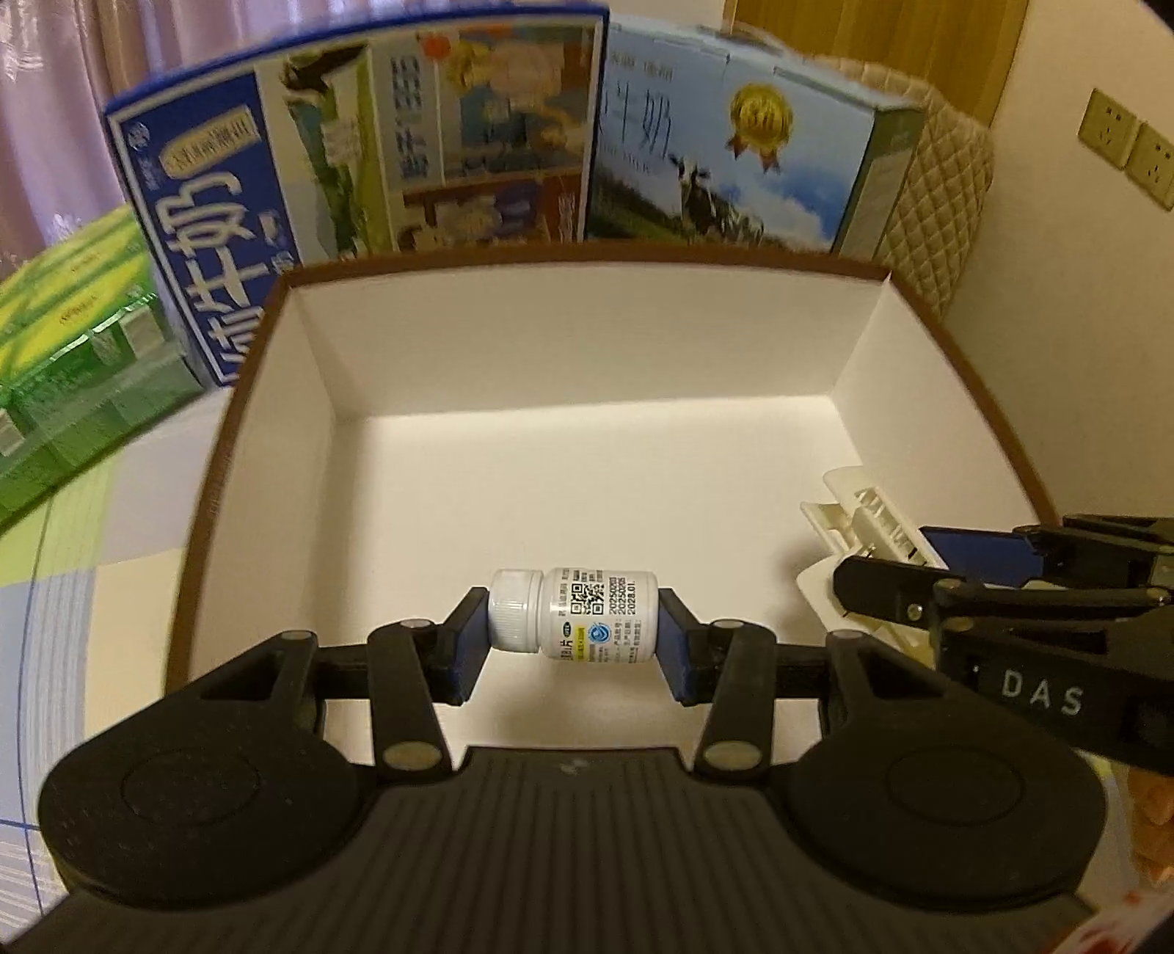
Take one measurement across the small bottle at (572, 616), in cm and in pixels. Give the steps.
Actual size ≈ 2.6 cm
Opposite edges: (570, 660), (575, 568)
Apparent size = √((575 - 570)² + (660 - 568)²) = 92 px
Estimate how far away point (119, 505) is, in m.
0.274
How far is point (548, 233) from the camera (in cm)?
33.3
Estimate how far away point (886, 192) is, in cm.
30.7
